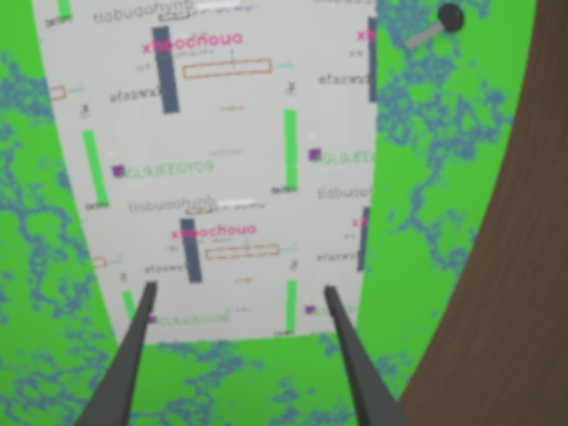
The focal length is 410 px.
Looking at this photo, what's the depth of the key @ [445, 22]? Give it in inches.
Roughly 9.4 inches.
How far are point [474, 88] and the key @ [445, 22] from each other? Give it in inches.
approx 2.0 inches
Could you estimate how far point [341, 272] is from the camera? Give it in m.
It's roughly 0.318 meters from the lens.
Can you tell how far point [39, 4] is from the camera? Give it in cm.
Roughly 20.0 centimeters from the viewpoint.
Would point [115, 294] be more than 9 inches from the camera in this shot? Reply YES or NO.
YES.
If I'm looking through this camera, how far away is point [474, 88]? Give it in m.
I'd say 0.264 meters.
